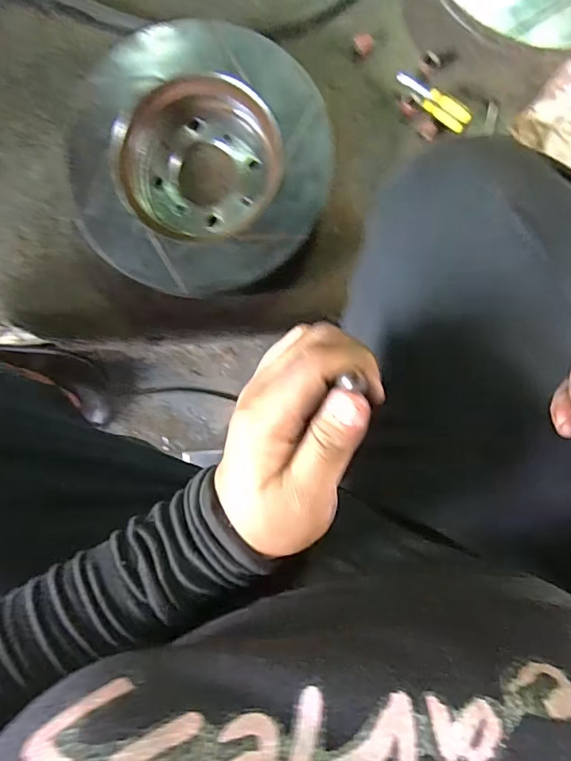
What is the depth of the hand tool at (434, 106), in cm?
49.2
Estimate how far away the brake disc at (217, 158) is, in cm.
49.3
